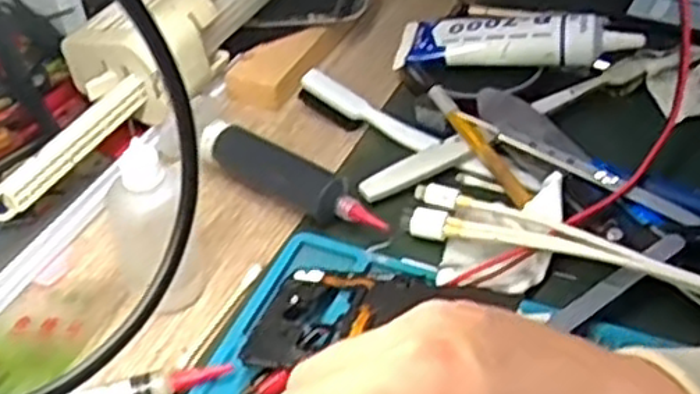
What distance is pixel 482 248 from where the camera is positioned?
1.324 ft

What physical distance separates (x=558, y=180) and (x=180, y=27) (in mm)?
209

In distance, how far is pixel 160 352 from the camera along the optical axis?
1.238ft

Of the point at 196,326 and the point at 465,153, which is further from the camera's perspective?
the point at 465,153

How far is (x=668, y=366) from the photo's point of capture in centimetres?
24.8

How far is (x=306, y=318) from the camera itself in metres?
0.365

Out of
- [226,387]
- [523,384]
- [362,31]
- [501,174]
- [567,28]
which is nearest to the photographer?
[523,384]

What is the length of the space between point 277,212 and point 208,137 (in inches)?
2.21

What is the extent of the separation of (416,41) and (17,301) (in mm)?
264

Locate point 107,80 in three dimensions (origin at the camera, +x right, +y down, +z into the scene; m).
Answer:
(-0.127, -0.061, 0.448)

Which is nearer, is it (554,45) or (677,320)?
(677,320)

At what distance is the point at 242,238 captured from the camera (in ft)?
1.393

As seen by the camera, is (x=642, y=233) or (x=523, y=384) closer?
(x=523, y=384)

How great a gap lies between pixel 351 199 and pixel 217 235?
7.0 centimetres

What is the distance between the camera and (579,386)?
23.7 centimetres

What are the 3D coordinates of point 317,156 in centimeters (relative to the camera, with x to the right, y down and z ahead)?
(-1.8, -2.2, 47.5)

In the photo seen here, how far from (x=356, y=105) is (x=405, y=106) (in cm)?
2.7

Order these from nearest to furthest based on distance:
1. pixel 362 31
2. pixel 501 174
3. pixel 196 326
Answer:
pixel 196 326, pixel 501 174, pixel 362 31

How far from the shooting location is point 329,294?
380 mm

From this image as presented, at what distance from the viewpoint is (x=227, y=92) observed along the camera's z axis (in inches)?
19.94

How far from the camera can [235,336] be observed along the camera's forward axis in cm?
36.9

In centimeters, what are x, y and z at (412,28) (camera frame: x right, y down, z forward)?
(3.9, -10.4, 52.8)

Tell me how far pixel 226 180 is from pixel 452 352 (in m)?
0.238
